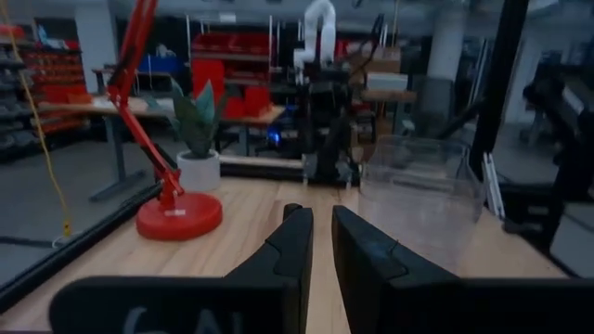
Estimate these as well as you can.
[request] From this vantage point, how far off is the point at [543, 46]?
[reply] 411cm
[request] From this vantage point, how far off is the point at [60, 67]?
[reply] 368cm
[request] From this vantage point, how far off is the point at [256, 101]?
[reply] 230cm
